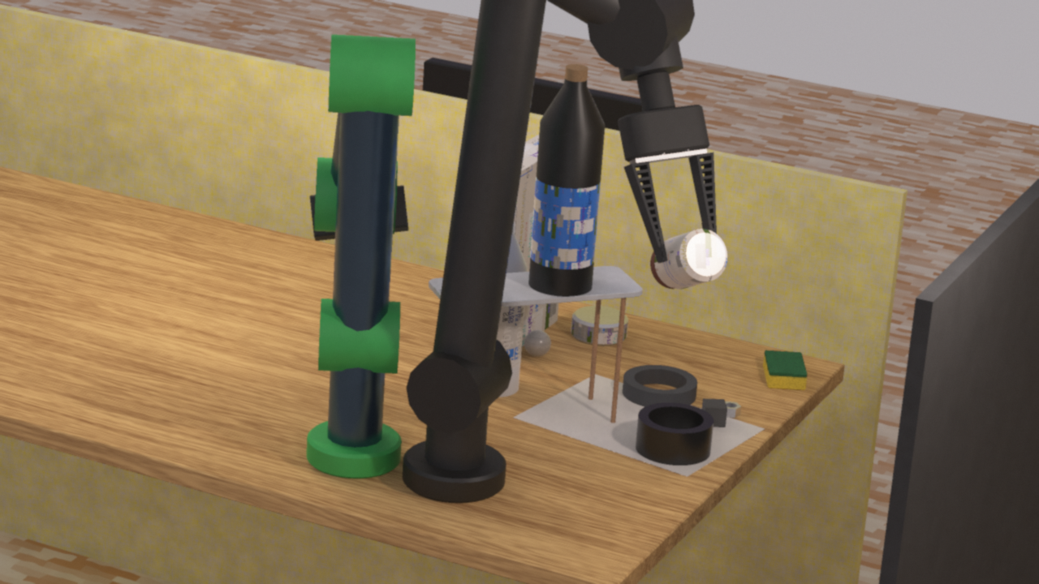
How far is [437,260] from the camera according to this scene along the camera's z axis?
14.214ft

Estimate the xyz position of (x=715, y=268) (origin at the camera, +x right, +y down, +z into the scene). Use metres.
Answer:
(0.238, -0.029, 3.129)

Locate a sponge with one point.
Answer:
(785,370)

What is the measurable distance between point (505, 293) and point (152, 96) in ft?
4.005

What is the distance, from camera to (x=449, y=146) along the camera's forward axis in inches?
167.54

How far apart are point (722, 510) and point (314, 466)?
1.039 meters

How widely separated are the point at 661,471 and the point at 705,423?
9.7 cm

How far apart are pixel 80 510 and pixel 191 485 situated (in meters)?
1.520

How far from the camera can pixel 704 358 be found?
3855 millimetres

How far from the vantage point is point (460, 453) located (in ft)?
10.944

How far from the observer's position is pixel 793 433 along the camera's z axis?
413.3 cm

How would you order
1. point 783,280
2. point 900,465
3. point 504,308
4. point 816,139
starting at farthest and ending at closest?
point 816,139
point 783,280
point 504,308
point 900,465

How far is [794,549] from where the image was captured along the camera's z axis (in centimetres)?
419.6

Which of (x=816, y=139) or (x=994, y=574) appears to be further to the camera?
(x=816, y=139)

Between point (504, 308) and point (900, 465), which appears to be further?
point (504, 308)

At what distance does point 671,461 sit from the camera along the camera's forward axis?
3484 millimetres

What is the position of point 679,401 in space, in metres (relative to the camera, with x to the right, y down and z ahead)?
(0.227, 0.156, 3.665)

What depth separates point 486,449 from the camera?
3.411m

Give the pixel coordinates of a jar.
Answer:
(691, 259)
